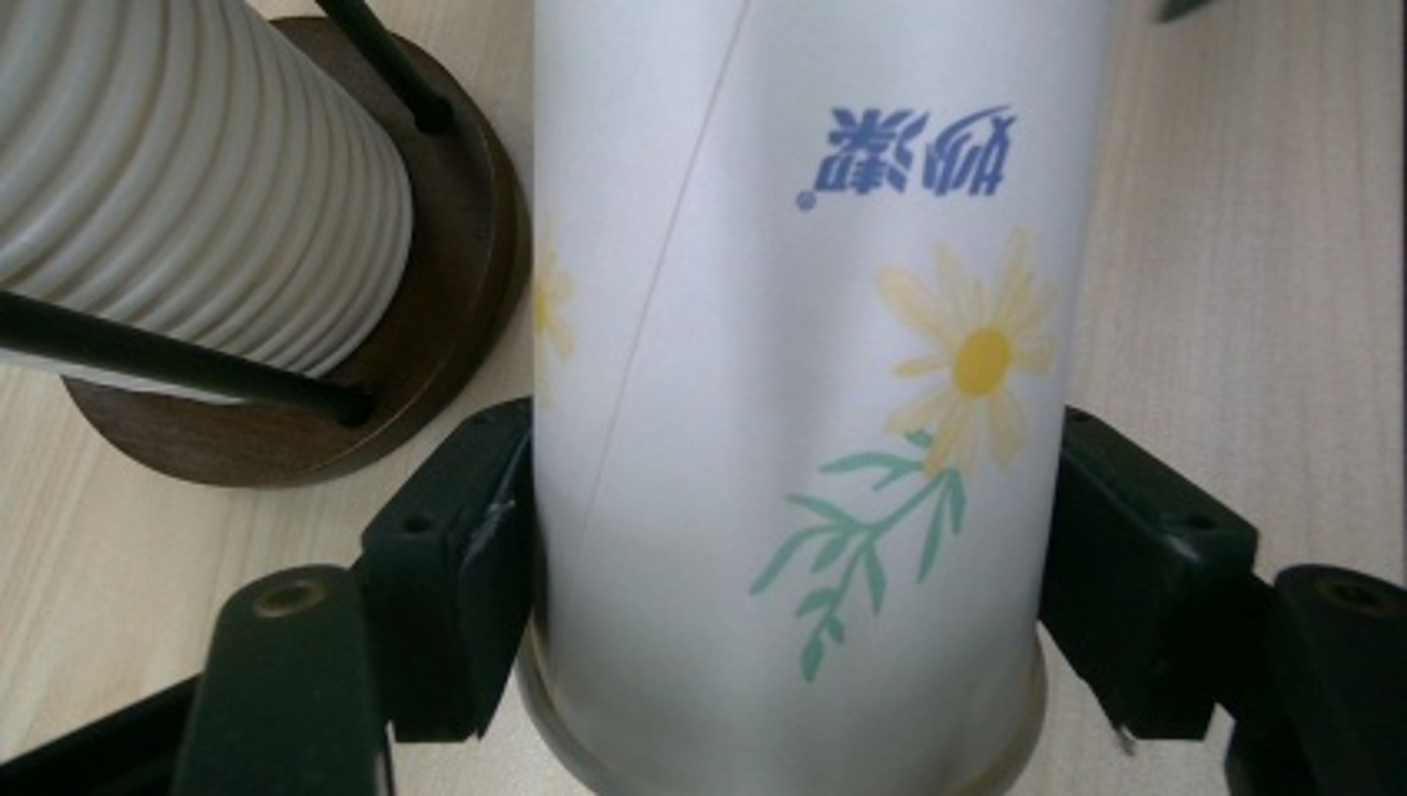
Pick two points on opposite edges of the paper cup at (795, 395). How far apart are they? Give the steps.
Real size ≈ 4.5 cm
Edge pixels: (540, 392), (1064, 400)
Size in pixels = √((1064 − 540)² + (400 − 392)²) = 524 px
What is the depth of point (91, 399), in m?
0.153
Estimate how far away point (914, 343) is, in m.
0.050
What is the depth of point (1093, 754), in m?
0.129
